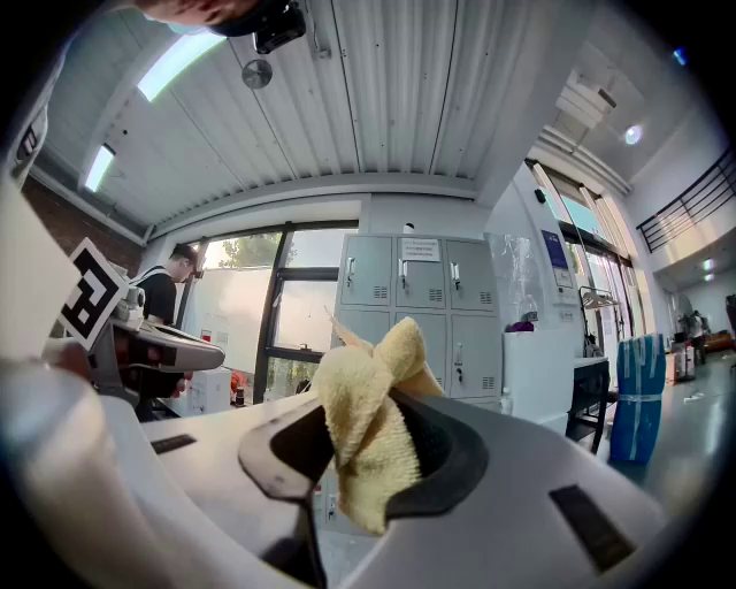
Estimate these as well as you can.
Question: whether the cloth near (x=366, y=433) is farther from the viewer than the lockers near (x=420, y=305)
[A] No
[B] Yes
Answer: A

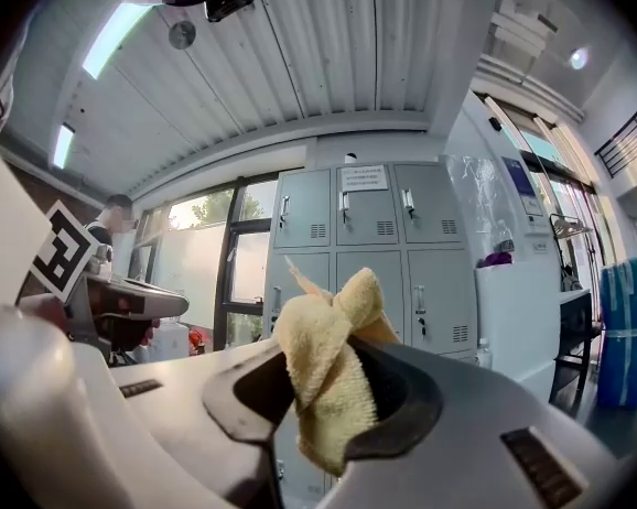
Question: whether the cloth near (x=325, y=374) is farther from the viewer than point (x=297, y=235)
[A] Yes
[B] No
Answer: B

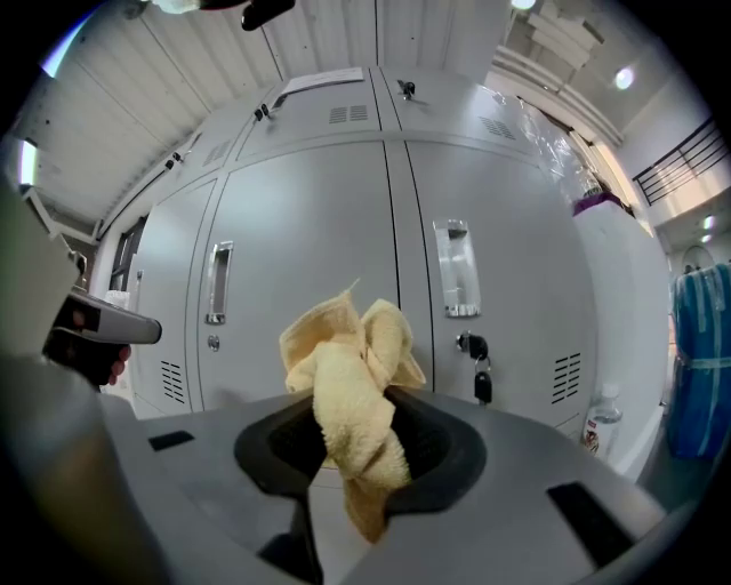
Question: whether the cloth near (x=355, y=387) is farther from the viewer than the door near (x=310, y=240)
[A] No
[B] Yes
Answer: A

